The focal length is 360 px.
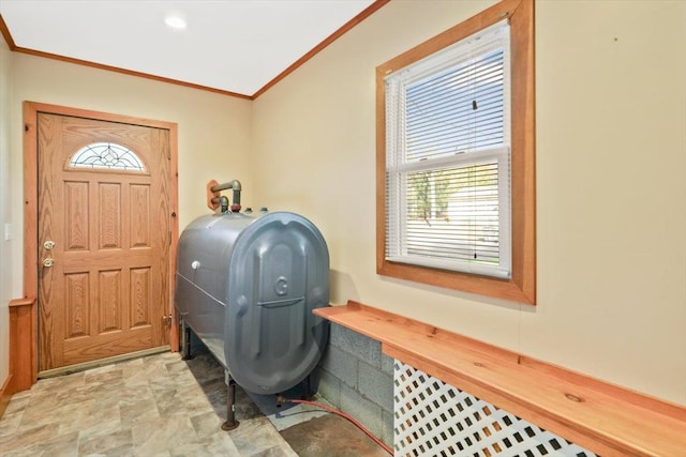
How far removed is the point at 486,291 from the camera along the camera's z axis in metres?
1.58

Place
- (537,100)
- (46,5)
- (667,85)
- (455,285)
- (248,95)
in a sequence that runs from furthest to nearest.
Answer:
(248,95) → (46,5) → (455,285) → (537,100) → (667,85)

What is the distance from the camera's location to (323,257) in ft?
7.86

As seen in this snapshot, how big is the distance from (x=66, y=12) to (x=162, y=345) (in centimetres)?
276

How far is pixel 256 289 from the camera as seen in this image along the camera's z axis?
6.90 feet

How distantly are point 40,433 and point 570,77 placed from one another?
3300 millimetres

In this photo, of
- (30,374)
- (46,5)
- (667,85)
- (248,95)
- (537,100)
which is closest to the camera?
(667,85)

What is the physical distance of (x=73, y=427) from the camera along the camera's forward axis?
2.20 meters

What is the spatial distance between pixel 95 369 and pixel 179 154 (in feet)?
6.70

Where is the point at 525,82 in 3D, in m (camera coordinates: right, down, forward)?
(0.73, -0.58, 1.43)

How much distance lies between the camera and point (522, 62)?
4.74 ft

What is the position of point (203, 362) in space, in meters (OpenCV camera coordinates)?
(-1.25, 1.20, 3.20)

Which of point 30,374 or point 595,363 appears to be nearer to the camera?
point 595,363

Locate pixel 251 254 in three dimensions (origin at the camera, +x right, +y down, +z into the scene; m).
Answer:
(-0.53, 0.15, 2.09)

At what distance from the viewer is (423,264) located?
188cm

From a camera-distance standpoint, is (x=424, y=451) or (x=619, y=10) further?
(x=424, y=451)

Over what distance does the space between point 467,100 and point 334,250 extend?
1.35 meters

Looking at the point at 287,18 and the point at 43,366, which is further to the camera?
the point at 43,366

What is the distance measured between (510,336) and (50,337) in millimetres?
3469

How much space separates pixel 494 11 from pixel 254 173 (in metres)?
2.85

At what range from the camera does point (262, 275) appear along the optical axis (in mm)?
2119

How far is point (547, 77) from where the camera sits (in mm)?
1385

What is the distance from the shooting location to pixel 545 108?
139 cm
